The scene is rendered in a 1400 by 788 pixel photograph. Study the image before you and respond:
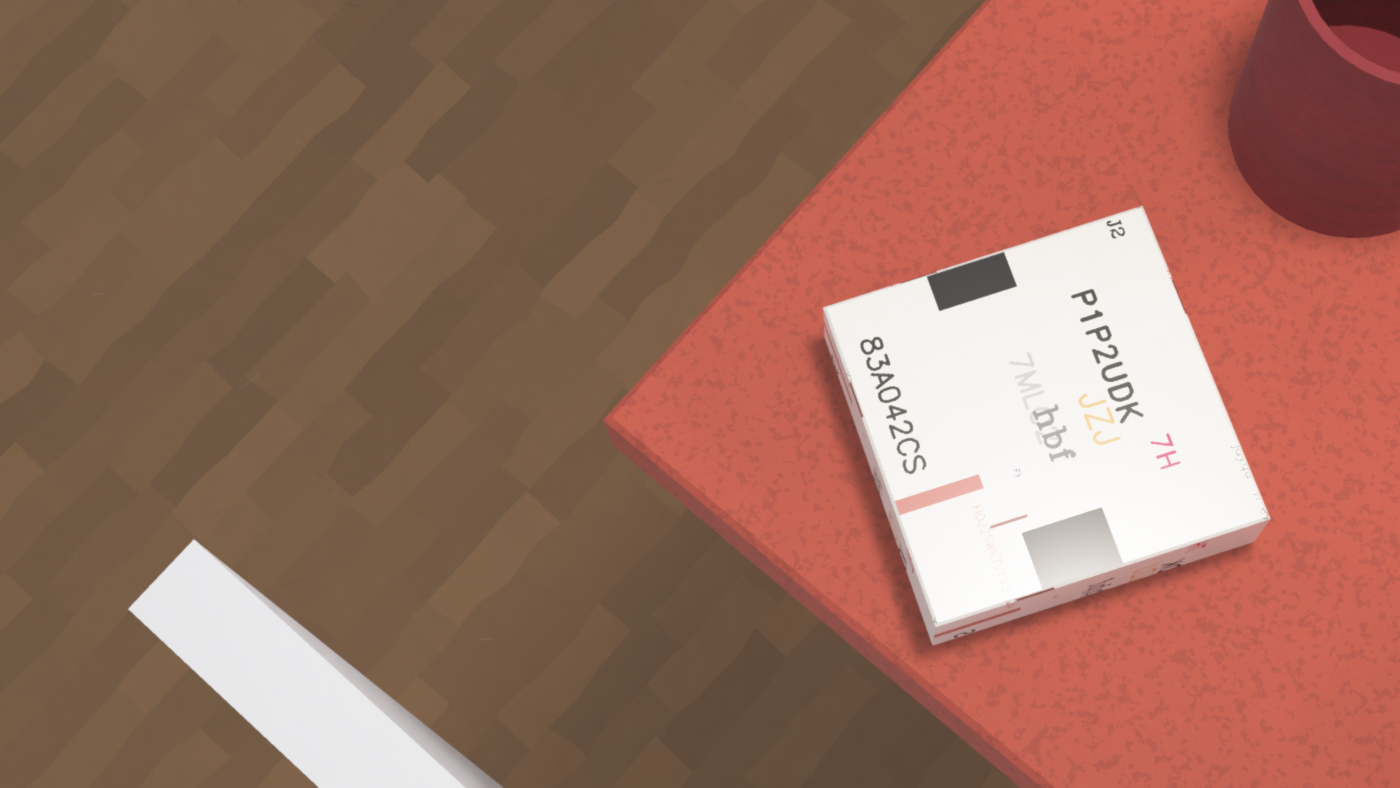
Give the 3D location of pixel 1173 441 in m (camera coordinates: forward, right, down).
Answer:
(0.569, 0.124, 0.012)

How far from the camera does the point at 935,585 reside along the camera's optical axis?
0.562 m

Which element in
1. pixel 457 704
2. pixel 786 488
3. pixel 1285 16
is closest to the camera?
pixel 1285 16

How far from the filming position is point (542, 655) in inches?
49.82

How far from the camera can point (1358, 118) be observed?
543 millimetres

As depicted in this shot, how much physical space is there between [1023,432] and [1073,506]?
0.078 feet

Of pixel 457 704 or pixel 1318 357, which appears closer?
pixel 1318 357

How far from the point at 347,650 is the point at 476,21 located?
412mm

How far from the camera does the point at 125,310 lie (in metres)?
1.350

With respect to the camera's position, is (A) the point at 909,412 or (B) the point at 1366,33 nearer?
(A) the point at 909,412

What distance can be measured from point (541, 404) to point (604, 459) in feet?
0.172

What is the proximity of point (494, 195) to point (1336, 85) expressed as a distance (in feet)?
2.851

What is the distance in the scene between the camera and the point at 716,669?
125.5 cm

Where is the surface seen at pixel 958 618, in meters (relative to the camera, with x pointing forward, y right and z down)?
(0.560, 0.067, 0.058)

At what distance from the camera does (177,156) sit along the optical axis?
4.524 feet

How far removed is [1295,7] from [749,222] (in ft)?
2.669

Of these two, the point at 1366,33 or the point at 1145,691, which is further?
the point at 1366,33

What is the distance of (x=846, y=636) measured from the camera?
1.992 ft

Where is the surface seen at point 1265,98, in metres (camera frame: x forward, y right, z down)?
(0.576, 0.150, -0.079)

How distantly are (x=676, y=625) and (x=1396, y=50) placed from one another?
0.716 meters

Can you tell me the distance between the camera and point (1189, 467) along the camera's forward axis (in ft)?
1.859

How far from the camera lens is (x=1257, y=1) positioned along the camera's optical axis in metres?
0.634

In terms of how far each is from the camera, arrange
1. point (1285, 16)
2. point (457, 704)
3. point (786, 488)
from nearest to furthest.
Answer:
point (1285, 16)
point (786, 488)
point (457, 704)
